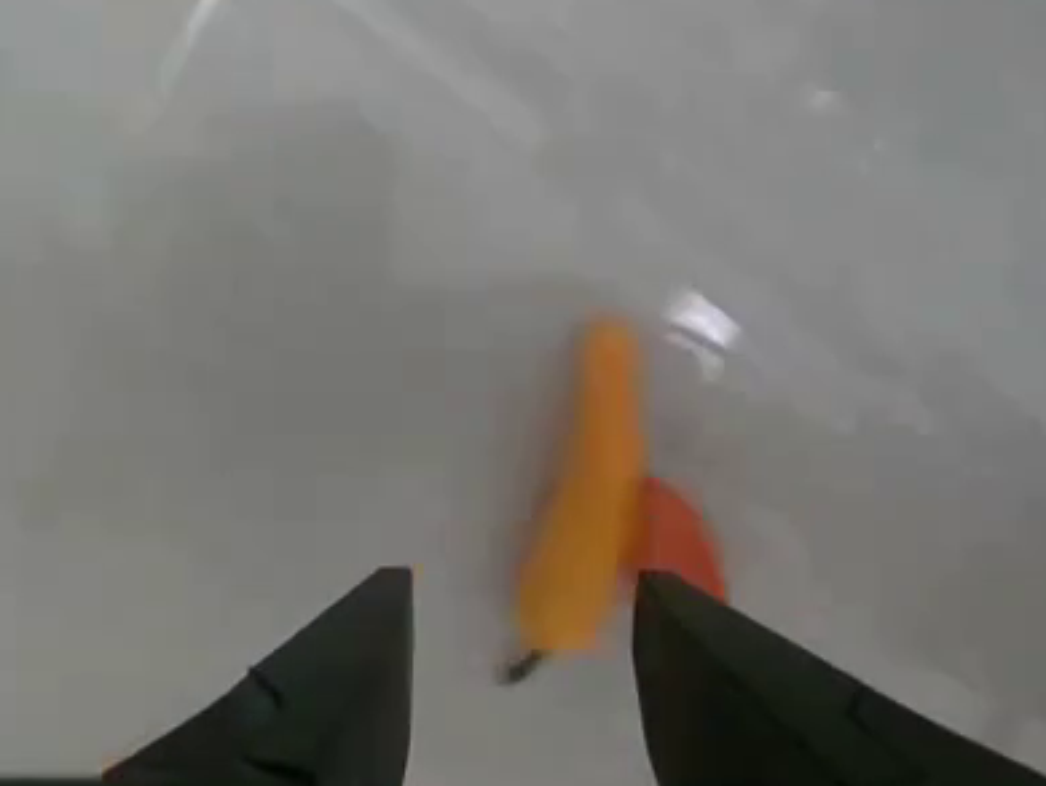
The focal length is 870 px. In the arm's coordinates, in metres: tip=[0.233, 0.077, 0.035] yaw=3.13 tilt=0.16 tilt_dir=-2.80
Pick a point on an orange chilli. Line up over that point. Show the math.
Orange chilli: at (575, 516)
Where the gripper would land: (470, 474)
Offset right in the picture ≈ 0.017 m
Offset up in the picture ≈ -0.007 m
Picture right, in the arm's axes = (cos(yaw), sin(yaw)) = (cos(3.13), sin(3.13)) = (-1.000, 0.012)
Picture up, in the arm's axes = (-sin(yaw), cos(yaw)) = (-0.012, -1.000)
Move = offset right × picture right + offset up × picture up = 0.017 × (-1.000, 0.012) + (-0.007) × (-0.012, -1.000) = (-0.017, 0.007) m
New position = tip + move = (0.233, 0.077) + (-0.017, 0.007) = (0.216, 0.084) m
Length of the move = √((-0.017)² + 0.007²) = 0.018 m
Lined up before moving (within 0.02 m)? 0.018 < 0.02, so yes
